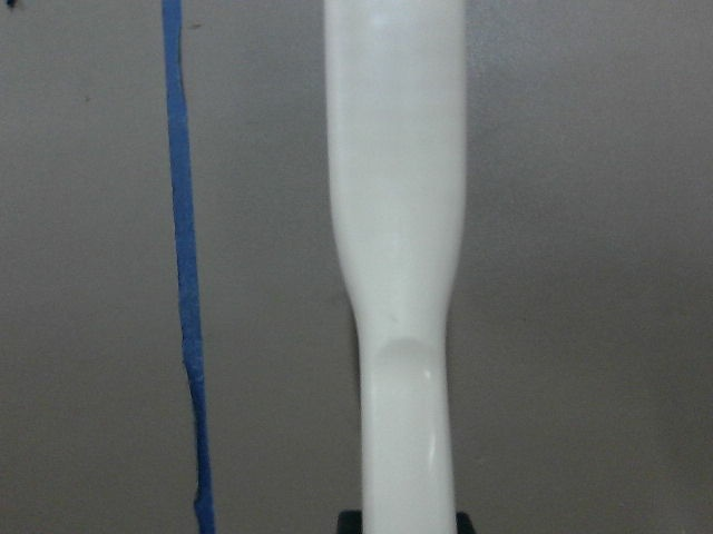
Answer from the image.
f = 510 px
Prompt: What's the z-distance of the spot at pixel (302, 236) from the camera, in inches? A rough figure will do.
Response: About 9 inches.

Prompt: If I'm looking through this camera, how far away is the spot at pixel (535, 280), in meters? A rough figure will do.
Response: Roughly 0.22 meters from the viewpoint.

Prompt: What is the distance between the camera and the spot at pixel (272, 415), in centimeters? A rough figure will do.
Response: About 23 centimeters.

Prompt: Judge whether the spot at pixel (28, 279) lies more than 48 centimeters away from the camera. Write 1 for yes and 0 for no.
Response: 0

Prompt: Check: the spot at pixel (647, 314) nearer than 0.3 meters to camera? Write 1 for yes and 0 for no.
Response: 1

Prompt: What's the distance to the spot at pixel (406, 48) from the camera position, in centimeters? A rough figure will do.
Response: About 14 centimeters.

